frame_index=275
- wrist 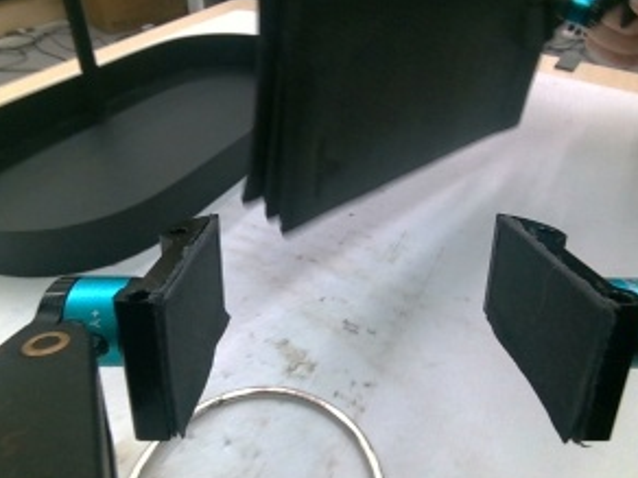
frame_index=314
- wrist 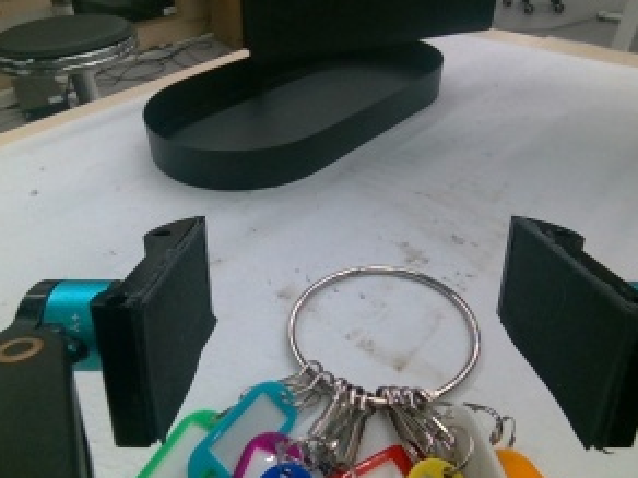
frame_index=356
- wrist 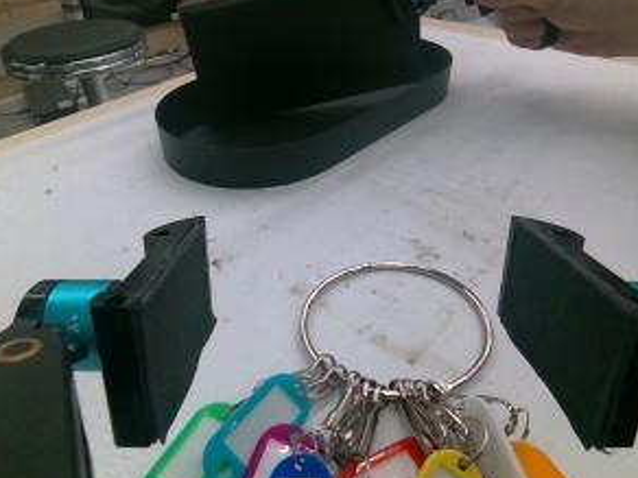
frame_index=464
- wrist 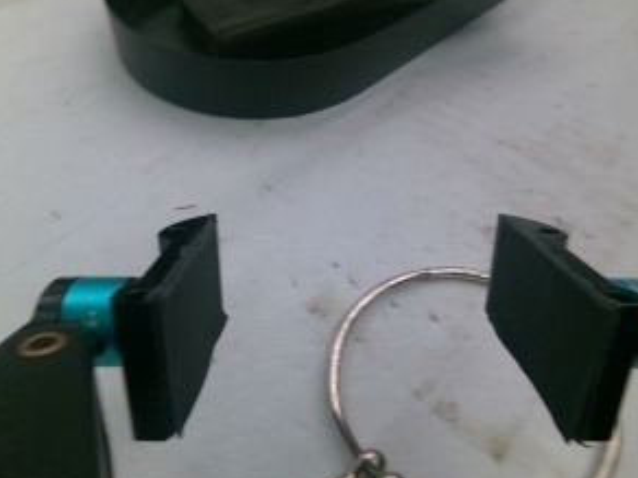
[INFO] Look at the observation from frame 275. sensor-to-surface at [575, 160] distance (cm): 33.9
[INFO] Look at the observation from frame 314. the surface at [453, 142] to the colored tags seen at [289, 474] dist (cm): 29.0
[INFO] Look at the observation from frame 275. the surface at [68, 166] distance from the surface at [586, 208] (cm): 33.2
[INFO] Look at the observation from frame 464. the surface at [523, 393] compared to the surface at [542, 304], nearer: surface at [542, 304]
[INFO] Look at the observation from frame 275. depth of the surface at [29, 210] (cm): 27.3
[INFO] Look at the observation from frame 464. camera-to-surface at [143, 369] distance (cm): 7.5
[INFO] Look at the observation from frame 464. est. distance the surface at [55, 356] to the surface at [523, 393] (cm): 13.4
